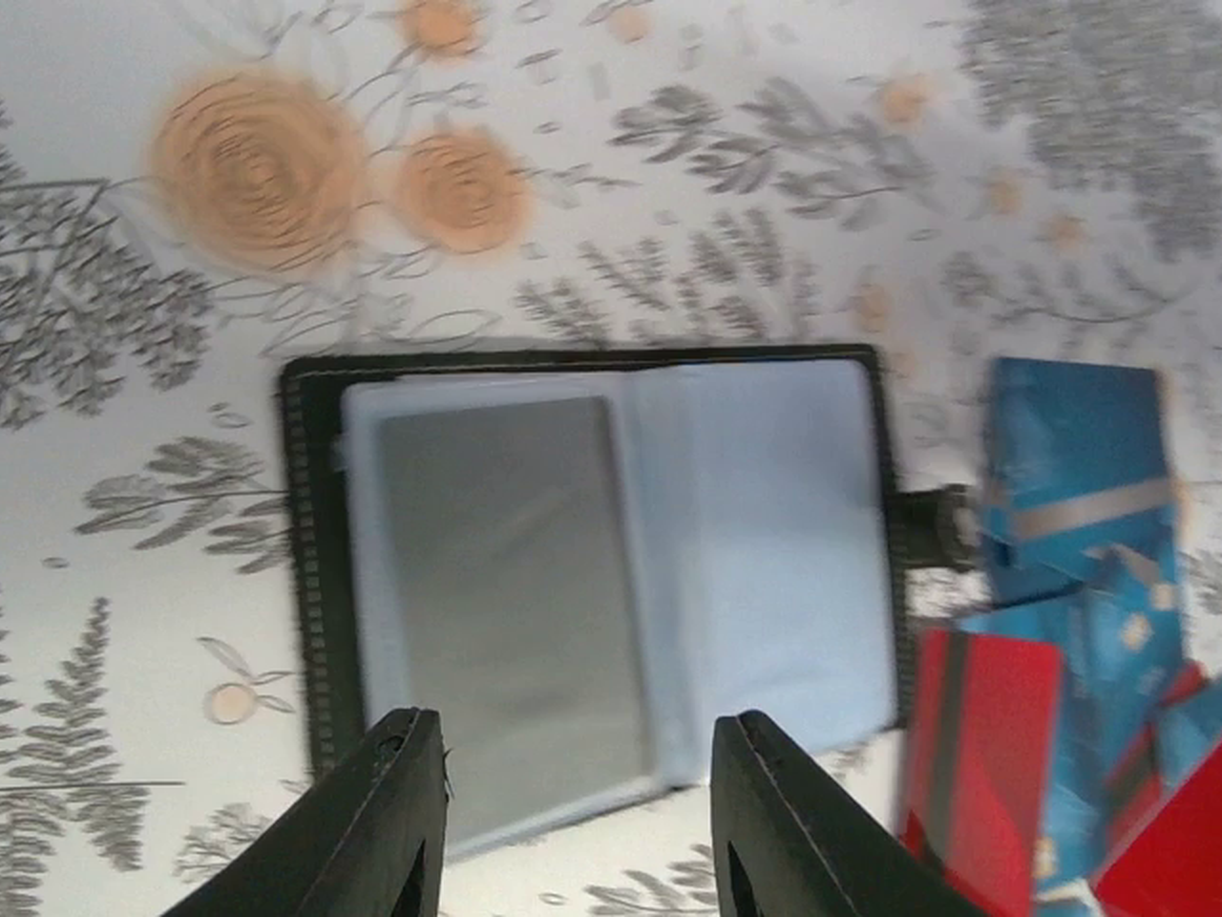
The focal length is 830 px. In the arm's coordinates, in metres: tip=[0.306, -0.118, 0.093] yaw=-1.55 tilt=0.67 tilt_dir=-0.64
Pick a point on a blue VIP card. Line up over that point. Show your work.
Blue VIP card: at (1196, 721)
Where the gripper would land: (406, 653)
Error right in the picture ≈ 0.272 m
Error up in the picture ≈ -0.045 m
Picture right, in the arm's axes = (cos(yaw), sin(yaw)) = (cos(-1.55), sin(-1.55)) = (0.021, -1.000)
Picture up, in the arm's axes = (-sin(yaw), cos(yaw)) = (1.000, 0.021)
Move = error right × picture right + error up × picture up = 0.272 × (0.021, -1.000) + (-0.045) × (1.000, 0.021) = (-0.039, -0.273) m
New position = tip + move = (0.306, -0.118) + (-0.039, -0.273) = (0.267, -0.391) m
Distance to move = √((-0.039)² + (-0.273)²) = 0.276 m
Lined up to begin with (within 0.02 m)? 0.276 ≥ 0.02, so no
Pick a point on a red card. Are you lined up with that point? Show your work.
Red card: at (988, 677)
Where the gripper would land: (406, 653)
Error right in the picture ≈ 0.169 m
Error up in the picture ≈ -0.020 m
Picture right, in the arm's axes = (cos(yaw), sin(yaw)) = (cos(-1.55), sin(-1.55)) = (0.021, -1.000)
Picture up, in the arm's axes = (-sin(yaw), cos(yaw)) = (1.000, 0.021)
Move = error right × picture right + error up × picture up = 0.169 × (0.021, -1.000) + (-0.020) × (1.000, 0.021) = (-0.016, -0.169) m
New position = tip + move = (0.306, -0.118) + (-0.016, -0.169) = (0.290, -0.287) m
Distance to move = √((-0.016)² + (-0.169)²) = 0.170 m
Lined up (within 0.02 m)? 0.170 ≥ 0.02, so no
